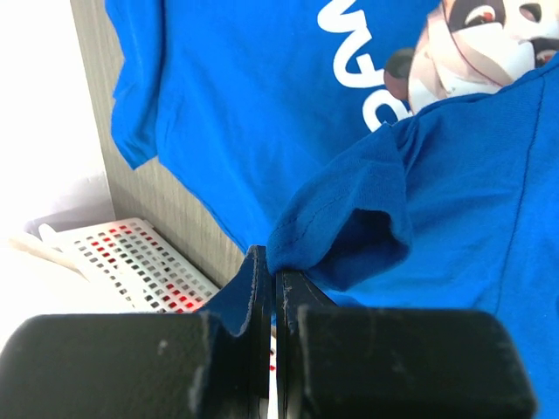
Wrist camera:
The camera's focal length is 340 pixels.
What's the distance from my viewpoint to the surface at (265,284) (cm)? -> 9.9 cm
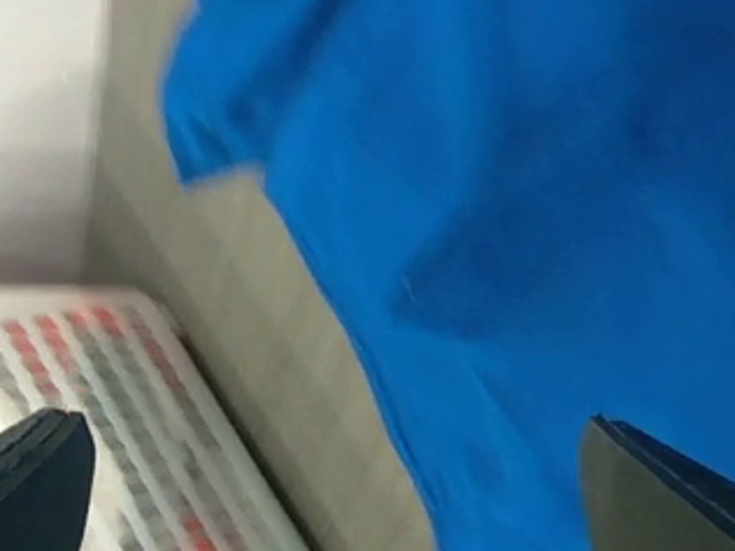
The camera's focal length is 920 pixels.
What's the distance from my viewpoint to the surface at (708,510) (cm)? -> 9.9 cm
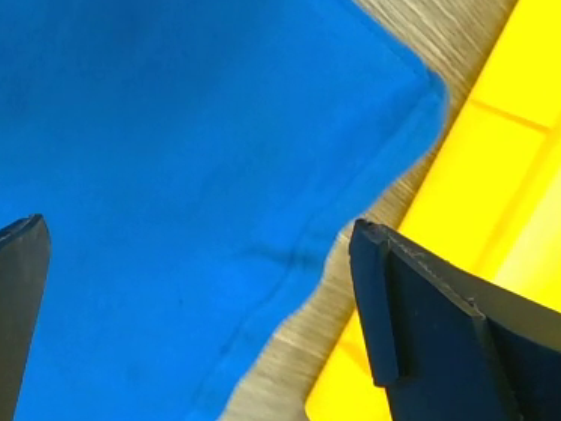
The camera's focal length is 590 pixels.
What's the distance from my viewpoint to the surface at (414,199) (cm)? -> 28.4 cm
